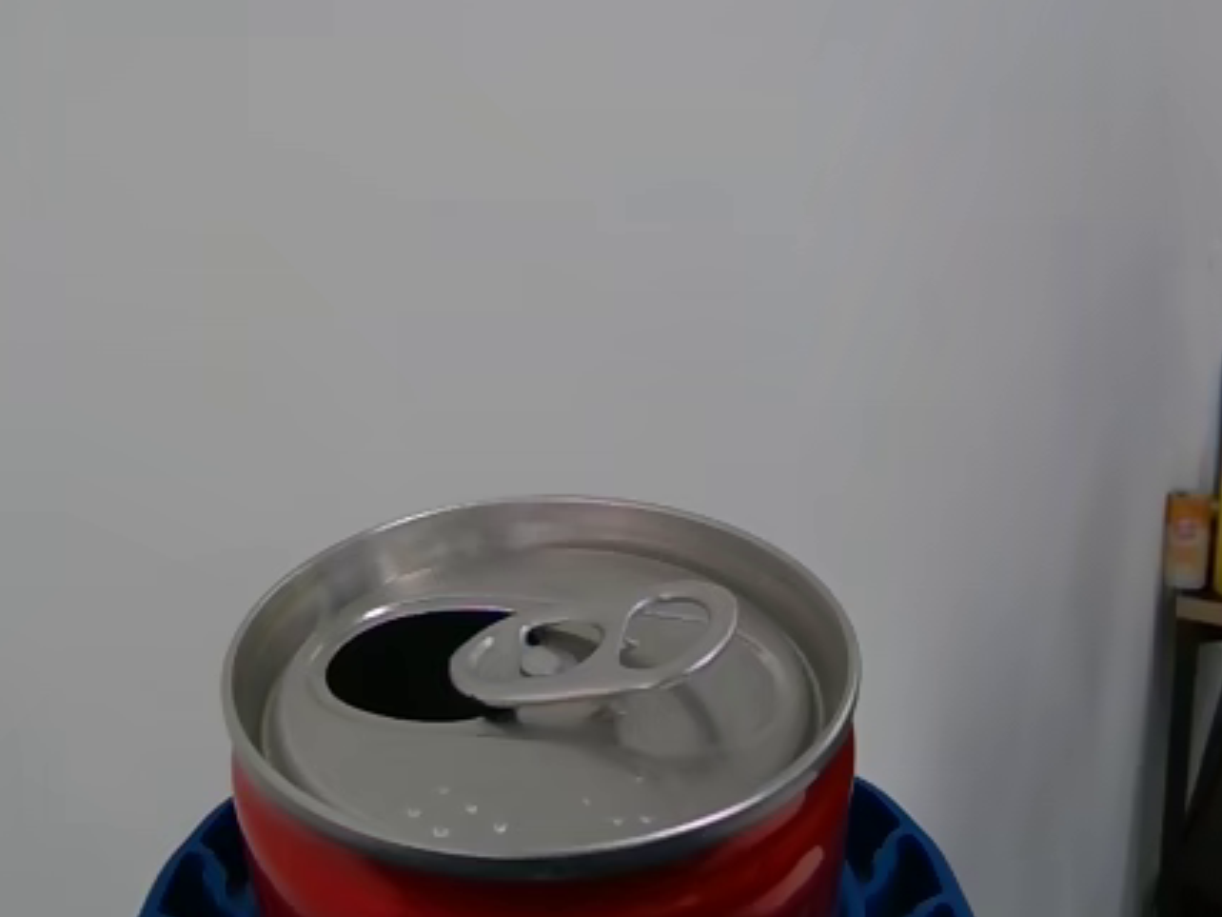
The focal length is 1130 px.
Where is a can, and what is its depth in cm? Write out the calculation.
Pixel: (1189, 521)
Opposite edges: (1185, 590), (1190, 493)
Apparent span = √((1190 − 1185)² + (590 − 493)²) = 97 px
True span ≈ 13.4 cm
Depth = focal length × true span / apparent span = 1130 × 13.4 / 97 = 156.1 cm
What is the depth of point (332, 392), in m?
0.274
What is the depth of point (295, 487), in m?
0.266
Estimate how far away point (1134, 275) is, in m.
1.136
